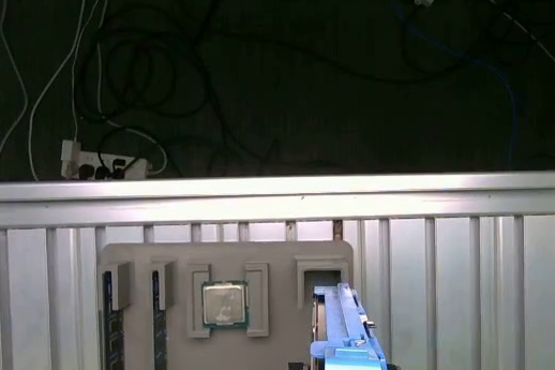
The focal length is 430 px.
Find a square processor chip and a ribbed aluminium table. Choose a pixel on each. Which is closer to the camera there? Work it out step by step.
Square processor chip: pixel (225, 304), depth ≈ 33.7 cm
Ribbed aluminium table: pixel (537, 308), depth ≈ 37.1 cm
Compare the depths: 33.7 < 37.1
Answer: square processor chip
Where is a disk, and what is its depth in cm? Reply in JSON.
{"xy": [340, 319], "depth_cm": 18.2}
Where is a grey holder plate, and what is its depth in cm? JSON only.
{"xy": [283, 354], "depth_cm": 35.1}
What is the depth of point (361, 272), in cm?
36.2
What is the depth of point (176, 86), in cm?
116.1
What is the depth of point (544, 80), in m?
1.22
